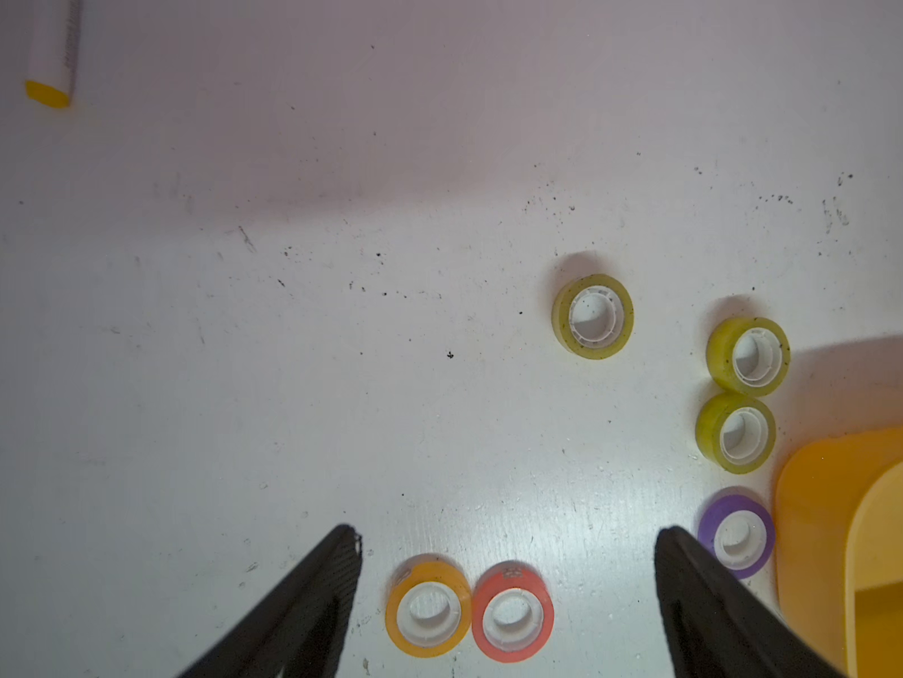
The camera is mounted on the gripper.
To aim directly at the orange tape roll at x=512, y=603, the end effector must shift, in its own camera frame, down.
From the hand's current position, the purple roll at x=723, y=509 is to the right.
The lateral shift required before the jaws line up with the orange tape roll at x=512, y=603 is 0.6 centimeters to the right.
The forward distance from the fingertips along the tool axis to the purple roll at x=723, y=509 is 11.8 centimeters.
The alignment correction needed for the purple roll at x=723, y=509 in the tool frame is 15.1 centimeters to the right and 13.0 centimeters down.
